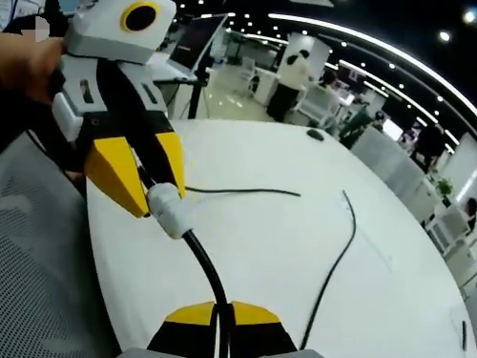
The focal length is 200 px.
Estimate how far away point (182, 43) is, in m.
0.59
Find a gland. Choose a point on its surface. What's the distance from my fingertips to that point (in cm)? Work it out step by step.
Where the fingertips would meet: pixel (220, 297), depth: about 12.5 cm
Gland: pixel (167, 210), depth: about 10.6 cm
Ahead = object depth - fingertip depth = 10.6 - 12.5 = -1.9 cm
Right of the fingertips: about -2.9 cm
Down from the fingertips: about -5.9 cm
Distance = sqrt(ahead^2 + right^2 + down^2) = sqrt((-1.9)^2 + (-2.9)^2 + (-5.9)^2) = 6.8 cm
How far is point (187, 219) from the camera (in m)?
0.11
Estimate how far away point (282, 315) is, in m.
0.25
